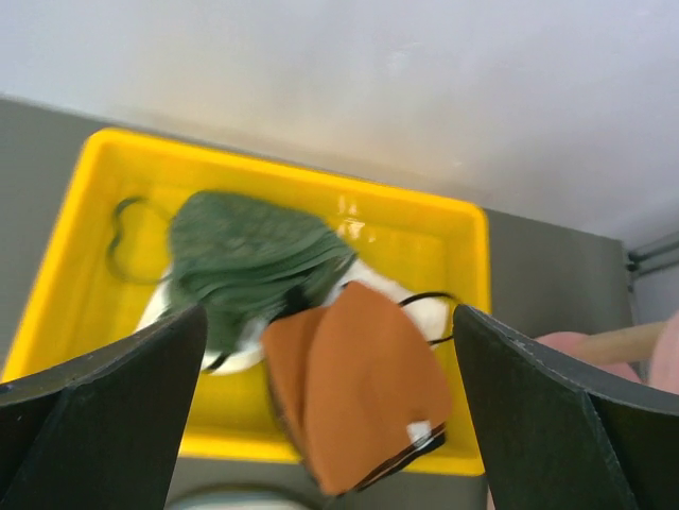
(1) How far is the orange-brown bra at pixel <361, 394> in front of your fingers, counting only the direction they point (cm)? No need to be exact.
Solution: That'd be 3 cm.
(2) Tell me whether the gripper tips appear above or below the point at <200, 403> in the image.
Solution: The gripper tips appear above the point at <200, 403> in the image.
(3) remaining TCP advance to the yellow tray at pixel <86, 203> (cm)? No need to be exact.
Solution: 18 cm or so.
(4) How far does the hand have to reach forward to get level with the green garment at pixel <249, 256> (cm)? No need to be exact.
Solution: Approx. 13 cm.
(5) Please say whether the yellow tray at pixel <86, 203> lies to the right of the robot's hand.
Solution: No.
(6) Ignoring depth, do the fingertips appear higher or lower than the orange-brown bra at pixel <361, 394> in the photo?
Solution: The fingertips are higher in the photo.
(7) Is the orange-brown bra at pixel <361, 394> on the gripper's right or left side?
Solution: From what I can see, right.
